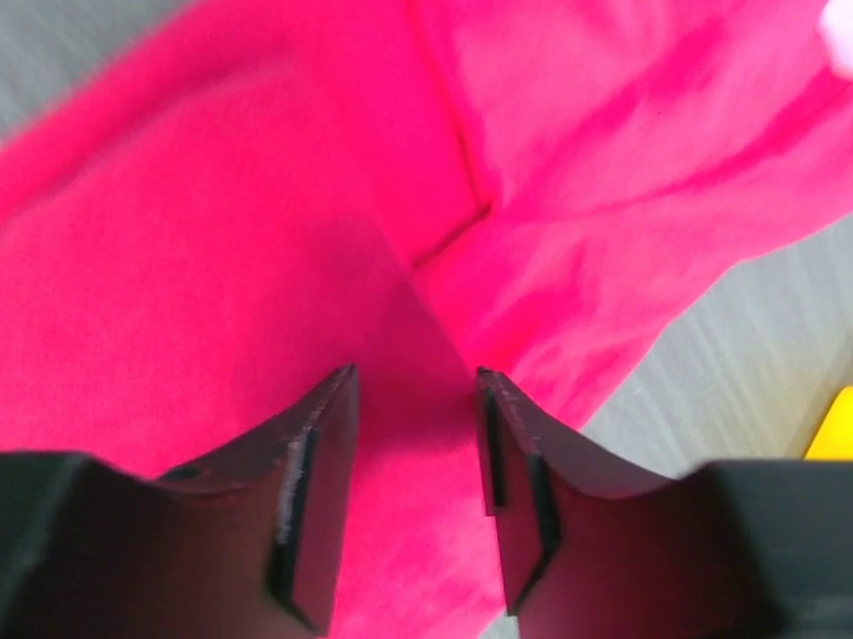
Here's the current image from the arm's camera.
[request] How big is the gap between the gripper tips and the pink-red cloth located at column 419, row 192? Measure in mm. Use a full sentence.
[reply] The pink-red cloth located at column 419, row 192 is located 63 millimetres from the end effector's fingertips.
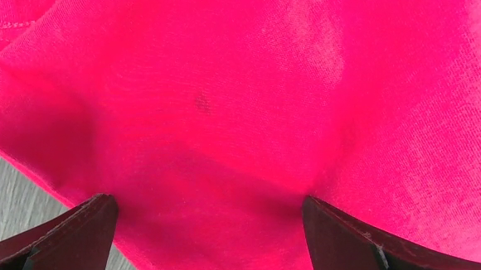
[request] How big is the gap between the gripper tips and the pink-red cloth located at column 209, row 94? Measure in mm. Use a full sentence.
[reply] The pink-red cloth located at column 209, row 94 is located 49 millimetres from the end effector's fingertips.
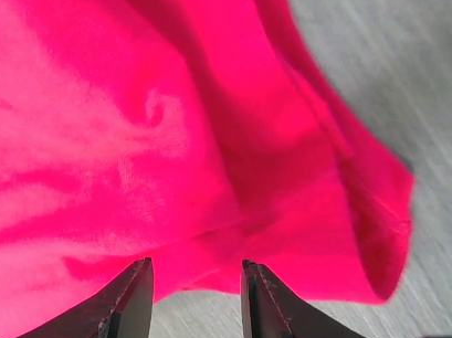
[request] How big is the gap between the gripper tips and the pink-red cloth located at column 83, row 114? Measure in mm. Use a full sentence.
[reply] The pink-red cloth located at column 83, row 114 is located 89 millimetres from the end effector's fingertips.
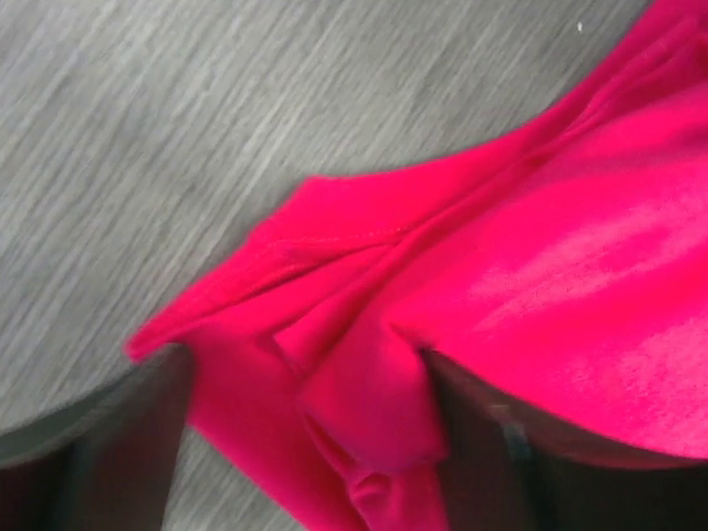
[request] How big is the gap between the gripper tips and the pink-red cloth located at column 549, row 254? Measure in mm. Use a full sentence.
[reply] The pink-red cloth located at column 549, row 254 is located 72 millimetres from the end effector's fingertips.
